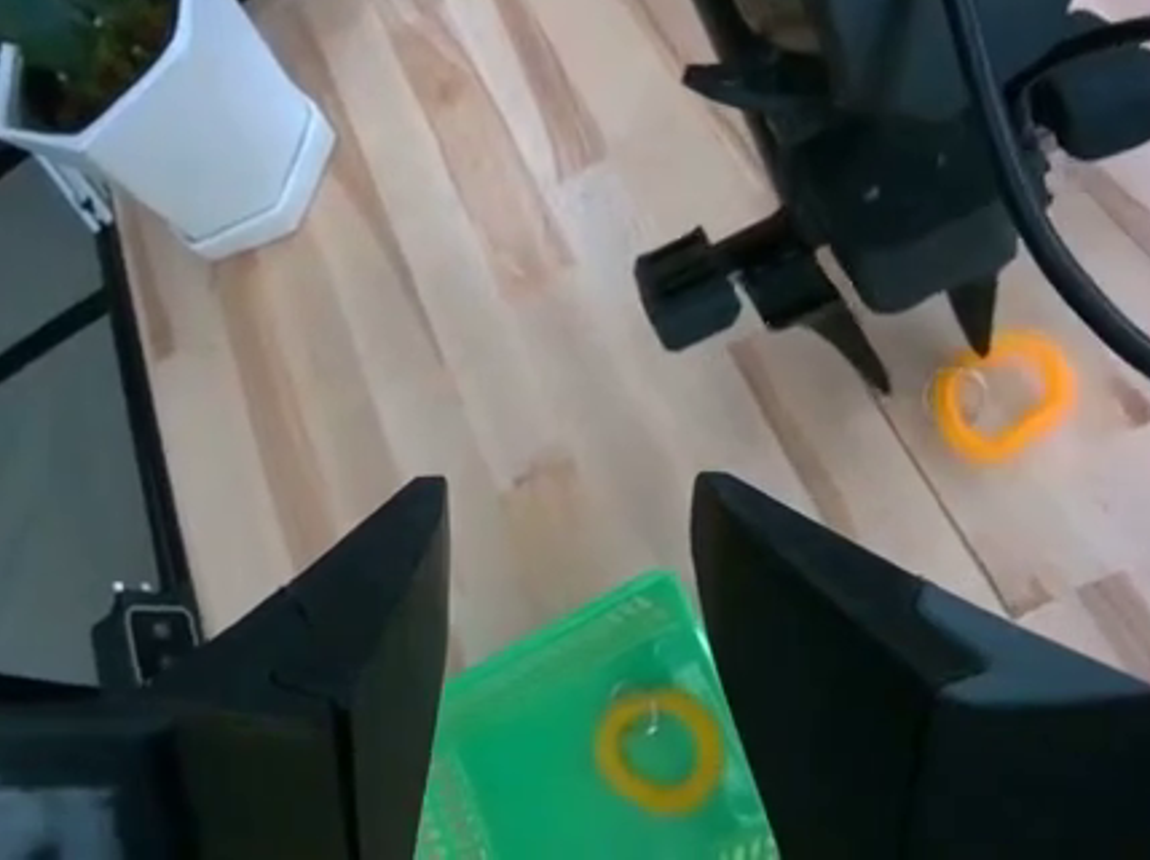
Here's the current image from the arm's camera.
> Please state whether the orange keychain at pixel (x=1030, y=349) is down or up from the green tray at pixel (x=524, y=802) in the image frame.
up
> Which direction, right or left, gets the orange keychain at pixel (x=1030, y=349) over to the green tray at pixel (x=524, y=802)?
left
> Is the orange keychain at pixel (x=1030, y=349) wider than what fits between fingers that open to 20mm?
yep
